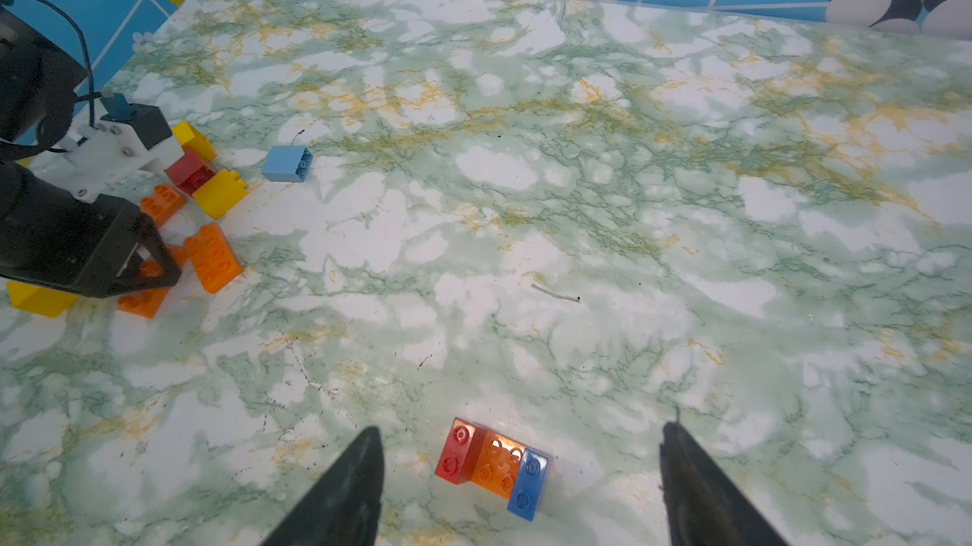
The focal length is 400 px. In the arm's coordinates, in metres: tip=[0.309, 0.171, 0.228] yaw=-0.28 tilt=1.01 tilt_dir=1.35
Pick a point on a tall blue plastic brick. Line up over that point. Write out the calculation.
Tall blue plastic brick: at (288, 159)
Where the gripper would land: (546, 469)
Offset right in the picture ≈ -0.252 m
Offset up in the picture ≈ 0.253 m
Picture right, in the arm's axes = (cos(yaw), sin(yaw)) = (cos(-0.28), sin(-0.28)) = (0.961, -0.276)
Picture up, in the arm's axes = (-sin(yaw), cos(yaw)) = (0.276, 0.961)
Move = offset right × picture right + offset up × picture up = -0.252 × (0.961, -0.276) + 0.253 × (0.276, 0.961) = (-0.172, 0.313) m
Target = tip + move = (0.309, 0.171) + (-0.172, 0.313) = (0.137, 0.484) m
Distance to move = √((-0.172)² + 0.313²) = 0.357 m
Already lined up (within 0.02 m)? 0.357 ≥ 0.02, so no
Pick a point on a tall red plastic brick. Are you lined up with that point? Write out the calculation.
Tall red plastic brick: at (465, 435)
Where the gripper would land: (546, 469)
Offset right in the picture ≈ -0.052 m
Offset up in the picture ≈ 0.017 m
Picture right, in the arm's axes = (cos(yaw), sin(yaw)) = (cos(-0.28), sin(-0.28)) = (0.961, -0.276)
Picture up, in the arm's axes = (-sin(yaw), cos(yaw)) = (0.276, 0.961)
Move = offset right × picture right + offset up × picture up = -0.052 × (0.961, -0.276) + 0.017 × (0.276, 0.961) = (-0.045, 0.031) m
Target = tip + move = (0.309, 0.171) + (-0.045, 0.031) = (0.264, 0.202) m
Distance to move = √((-0.045)² + 0.031²) = 0.055 m
Lined up (within 0.02 m)? 0.055 ≥ 0.02, so no
